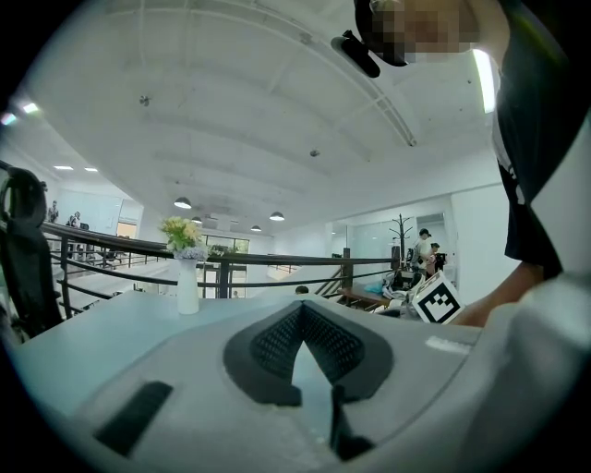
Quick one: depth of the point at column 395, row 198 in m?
2.71

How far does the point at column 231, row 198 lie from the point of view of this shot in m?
5.11

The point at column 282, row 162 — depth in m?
3.69

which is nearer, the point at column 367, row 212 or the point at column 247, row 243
point at column 367, row 212

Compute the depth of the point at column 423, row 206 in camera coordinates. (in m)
2.98

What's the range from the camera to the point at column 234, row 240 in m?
6.18

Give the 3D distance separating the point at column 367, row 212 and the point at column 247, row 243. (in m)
5.29

